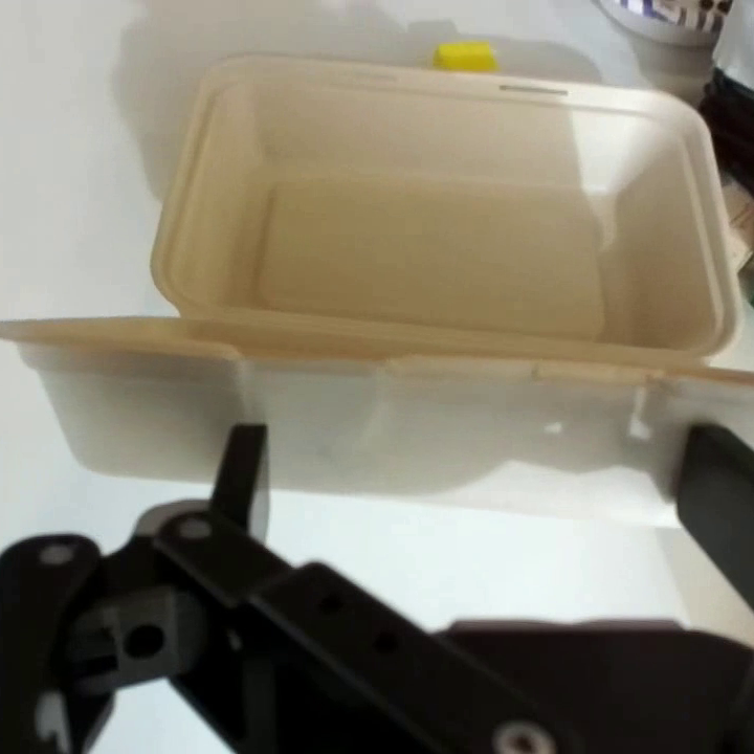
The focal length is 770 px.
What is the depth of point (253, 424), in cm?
15.7
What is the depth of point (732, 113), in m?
0.393
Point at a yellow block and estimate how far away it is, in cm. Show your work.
Pixel: (468, 53)
Opposite edges: (434, 57), (494, 57)
Span in pixels = 494 - 434 = 60 px
Real span ~ 3.1 cm
Depth = focal length * real span / span in pixels = 770 * 3.1 / 60 = 39.8 cm
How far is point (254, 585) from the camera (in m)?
0.097
